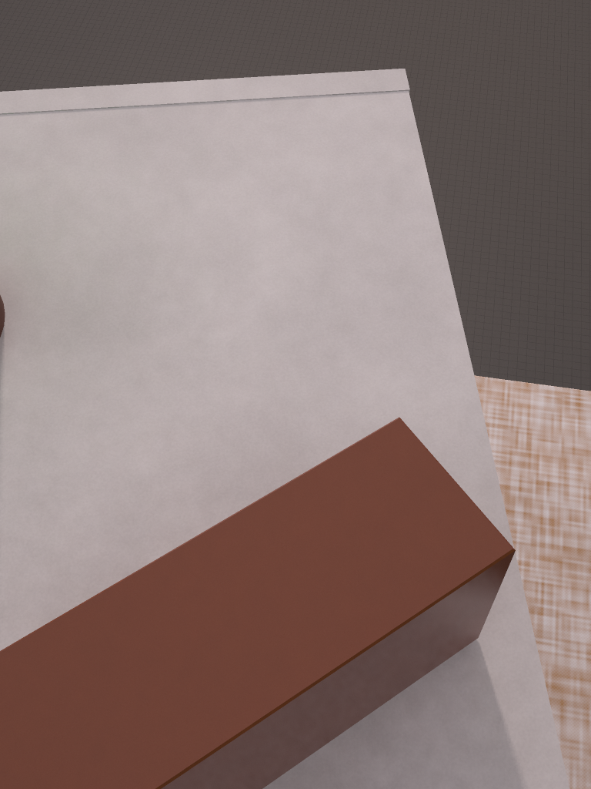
The range from the camera to pixel [333, 722] is 0.220 meters.
Straight-line distance, pixel [13, 745] to pixel [365, 542]: 0.081 meters.
The difference in camera distance, pixel [395, 45] minus pixel [24, 253], is 1.669 meters.
Pixel [319, 677] appears at a camera distance of 0.187 meters.
As far as I can tell, pixel [302, 681] is 0.187 meters from the camera.
Measured from the camera, pixel [13, 745] is 0.180 meters away.
